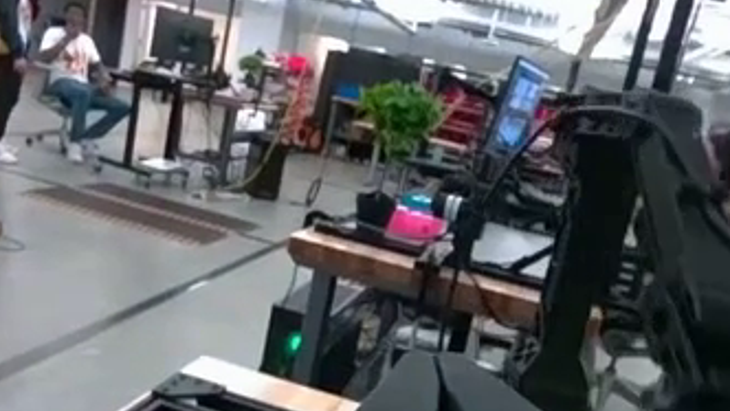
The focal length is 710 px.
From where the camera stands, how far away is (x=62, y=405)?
7.786ft

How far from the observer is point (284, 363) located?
7.218ft

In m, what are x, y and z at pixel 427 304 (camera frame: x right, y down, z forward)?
(0.156, 0.246, 1.747)

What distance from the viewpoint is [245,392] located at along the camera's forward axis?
2.674 feet

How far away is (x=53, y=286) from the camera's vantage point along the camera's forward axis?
3.429m

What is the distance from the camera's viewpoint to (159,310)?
338.0 cm

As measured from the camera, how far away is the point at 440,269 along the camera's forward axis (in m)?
1.753

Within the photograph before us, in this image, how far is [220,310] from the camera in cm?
353.6

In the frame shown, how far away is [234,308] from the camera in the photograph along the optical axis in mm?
3604

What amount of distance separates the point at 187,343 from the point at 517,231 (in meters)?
1.550

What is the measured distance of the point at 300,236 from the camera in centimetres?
182.6

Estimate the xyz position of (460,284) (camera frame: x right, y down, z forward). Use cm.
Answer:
(23.5, 19.5, 172.9)

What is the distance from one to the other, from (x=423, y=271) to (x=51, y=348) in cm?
177.7

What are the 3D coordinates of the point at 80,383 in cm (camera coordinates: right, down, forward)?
(-103.3, 64.8, 255.3)
